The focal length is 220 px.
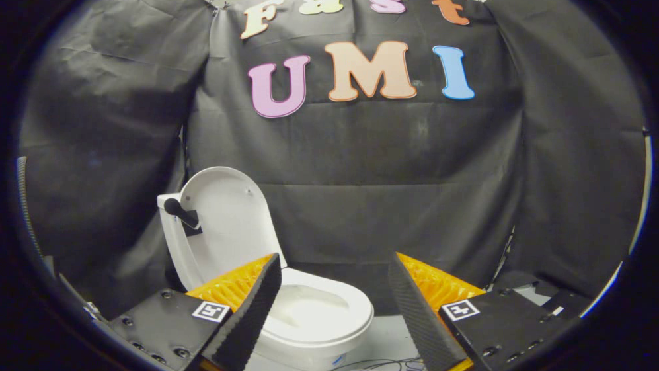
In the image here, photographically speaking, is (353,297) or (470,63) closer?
(353,297)

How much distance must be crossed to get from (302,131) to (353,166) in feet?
0.85

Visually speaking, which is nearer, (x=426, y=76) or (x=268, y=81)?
(x=426, y=76)

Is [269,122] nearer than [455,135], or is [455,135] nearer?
[455,135]

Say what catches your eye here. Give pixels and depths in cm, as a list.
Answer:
- small white toilet (309, 317): 52.3 cm
- dark handle (180, 209): 43.2 cm

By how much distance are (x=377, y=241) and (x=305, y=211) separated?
0.33 meters

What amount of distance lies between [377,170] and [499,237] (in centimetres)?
68.6

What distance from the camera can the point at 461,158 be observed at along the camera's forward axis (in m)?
0.74

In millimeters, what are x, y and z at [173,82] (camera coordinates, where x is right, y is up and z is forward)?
(-719, 513, 679)

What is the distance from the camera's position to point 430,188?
0.79 meters

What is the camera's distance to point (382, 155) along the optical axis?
0.79 metres

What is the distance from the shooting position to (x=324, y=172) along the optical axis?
0.85 m

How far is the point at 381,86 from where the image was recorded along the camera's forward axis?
726 mm

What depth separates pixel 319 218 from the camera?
874mm

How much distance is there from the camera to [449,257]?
784 mm

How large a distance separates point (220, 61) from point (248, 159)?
619mm

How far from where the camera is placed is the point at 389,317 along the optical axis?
0.79 meters

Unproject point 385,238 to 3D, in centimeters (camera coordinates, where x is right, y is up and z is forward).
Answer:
(22.3, -24.9, 83.7)
